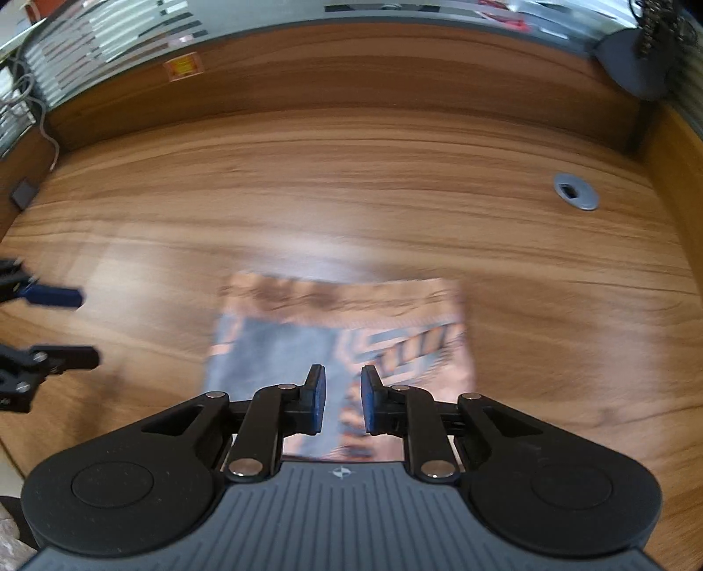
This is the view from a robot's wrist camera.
| camera-to-spot at pixel <208, 150> distance (mm) | 398 |
| more distant: the spot at pixel <266, 335> or the spot at pixel <303, 204> | spot at pixel <303, 204> |
| camera proximity the spot at pixel <358, 298> vs the spot at pixel <371, 183> | spot at pixel <358, 298> |
| Euclidean the spot at pixel <160, 46>–the spot at pixel <266, 335> (mm) | 498 |
| camera range to the spot at pixel <579, 321> (mm) | 221 |
